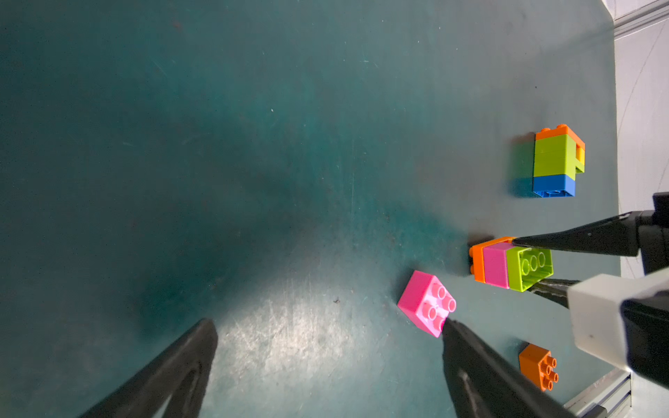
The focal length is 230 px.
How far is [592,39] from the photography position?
0.444 m

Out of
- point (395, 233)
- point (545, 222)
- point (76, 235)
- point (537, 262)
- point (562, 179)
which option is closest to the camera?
point (76, 235)

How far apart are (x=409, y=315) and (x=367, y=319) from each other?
0.037 metres

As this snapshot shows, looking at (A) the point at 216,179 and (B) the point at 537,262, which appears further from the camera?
(B) the point at 537,262

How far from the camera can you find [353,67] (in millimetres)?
163

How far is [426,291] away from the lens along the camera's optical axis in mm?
167

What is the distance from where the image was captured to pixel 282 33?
0.138 meters

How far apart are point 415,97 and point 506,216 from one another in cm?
17.2

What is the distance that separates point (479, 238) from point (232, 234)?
0.230 meters

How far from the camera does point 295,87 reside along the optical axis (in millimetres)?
141

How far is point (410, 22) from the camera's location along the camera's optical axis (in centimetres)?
19.4

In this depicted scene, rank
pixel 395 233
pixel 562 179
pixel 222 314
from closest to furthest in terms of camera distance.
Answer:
pixel 222 314 → pixel 395 233 → pixel 562 179

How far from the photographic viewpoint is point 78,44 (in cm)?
9.5

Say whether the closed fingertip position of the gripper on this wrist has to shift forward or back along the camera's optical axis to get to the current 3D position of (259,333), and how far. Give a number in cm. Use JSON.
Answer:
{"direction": "forward", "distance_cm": 3.2}

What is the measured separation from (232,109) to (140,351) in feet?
0.374

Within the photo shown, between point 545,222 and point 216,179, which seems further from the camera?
point 545,222

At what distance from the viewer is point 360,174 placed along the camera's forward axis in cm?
16.3

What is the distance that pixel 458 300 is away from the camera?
0.703 feet

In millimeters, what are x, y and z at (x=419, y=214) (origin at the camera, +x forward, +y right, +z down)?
(192, 73, 9)

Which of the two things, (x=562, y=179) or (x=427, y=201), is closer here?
(x=427, y=201)

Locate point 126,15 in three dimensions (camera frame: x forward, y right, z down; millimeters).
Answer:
(103, -90, -78)

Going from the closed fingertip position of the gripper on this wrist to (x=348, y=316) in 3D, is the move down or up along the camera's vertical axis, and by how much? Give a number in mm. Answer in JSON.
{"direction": "down", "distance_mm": 20}

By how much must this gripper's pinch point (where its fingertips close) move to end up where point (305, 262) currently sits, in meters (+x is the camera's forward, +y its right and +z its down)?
(0.046, -0.016, -0.017)

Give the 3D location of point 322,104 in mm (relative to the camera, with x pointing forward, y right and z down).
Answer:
(150, -6, -59)

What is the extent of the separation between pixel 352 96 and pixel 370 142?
0.032 m

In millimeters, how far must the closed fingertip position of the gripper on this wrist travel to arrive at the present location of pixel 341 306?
59

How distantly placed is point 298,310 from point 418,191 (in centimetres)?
12.6
